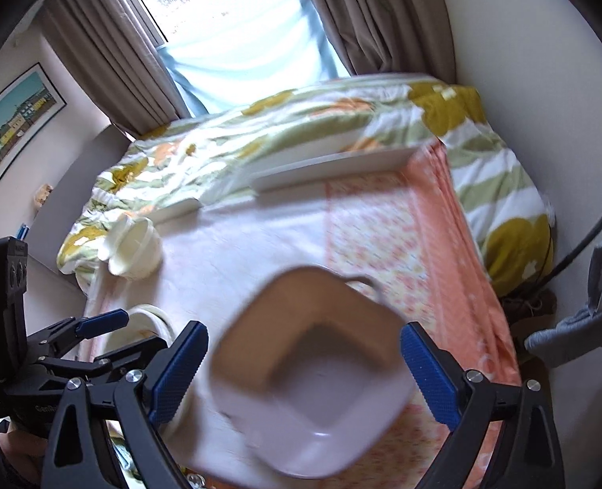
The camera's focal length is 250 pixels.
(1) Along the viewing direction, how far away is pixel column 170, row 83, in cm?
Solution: Close to 115.7 cm.
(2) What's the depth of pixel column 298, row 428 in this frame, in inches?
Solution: Close to 6.9 in.
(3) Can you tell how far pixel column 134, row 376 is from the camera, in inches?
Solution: About 2.5 in from the camera.
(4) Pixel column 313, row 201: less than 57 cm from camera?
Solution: yes
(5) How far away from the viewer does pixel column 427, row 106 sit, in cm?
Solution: The camera is 57.7 cm from pixel column 427, row 106.
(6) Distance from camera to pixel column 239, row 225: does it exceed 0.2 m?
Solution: yes
